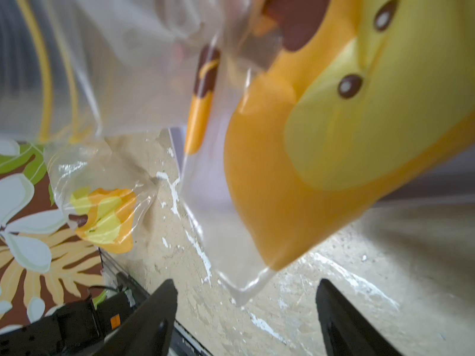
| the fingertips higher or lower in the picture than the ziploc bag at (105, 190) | lower |
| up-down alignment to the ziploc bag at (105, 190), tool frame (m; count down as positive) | 0.054 |
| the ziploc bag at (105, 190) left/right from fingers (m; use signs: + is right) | -0.200 |
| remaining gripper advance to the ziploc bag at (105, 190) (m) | 0.180 |
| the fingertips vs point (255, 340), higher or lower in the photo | higher |
